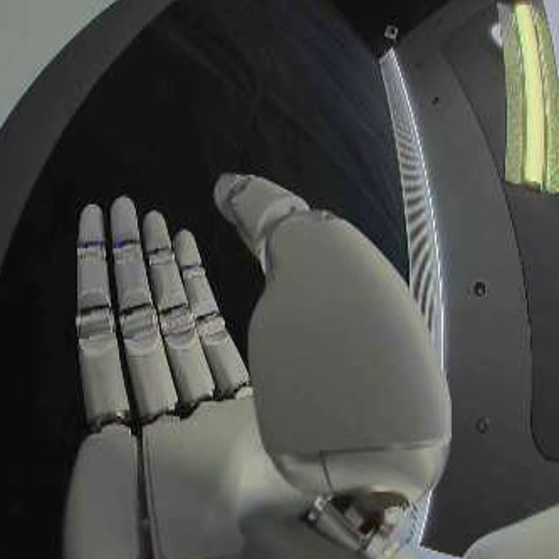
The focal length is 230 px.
Prompt: Do you think the spot at pixel (407,148) or the spot at pixel (459,286) is closer to the camera?
Response: The spot at pixel (459,286)

Prompt: depth from camera for the spot at pixel (427,219)
Response: About 1.54 metres

Prompt: What is the direct line distance between the spot at pixel (440,328) and the spot at pixel (395,91)?
Response: About 1.87 metres

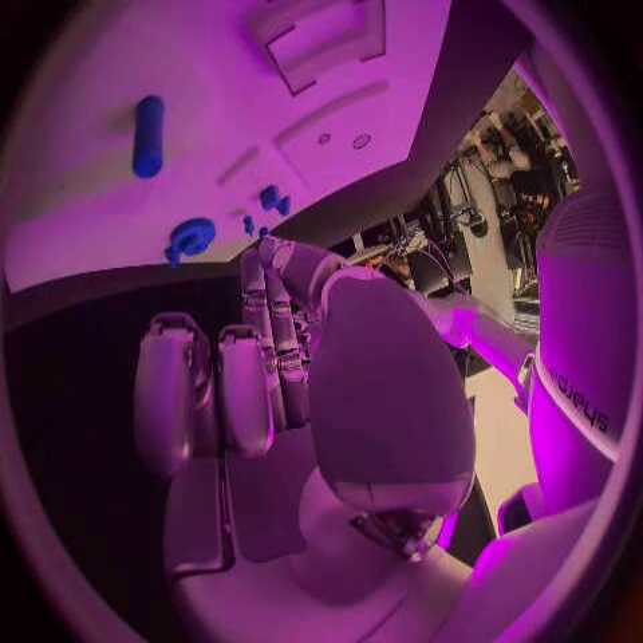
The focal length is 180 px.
Prompt: Do you think the spot at pixel (193,288) or the spot at pixel (442,149) is closer to the camera?
Response: The spot at pixel (442,149)

Prompt: depth from camera for the spot at pixel (300,178)
Response: About 0.20 metres

Prompt: What is the direct line distance between the spot at pixel (371,148) and the spot at pixel (442,149)?
Response: About 0.17 metres

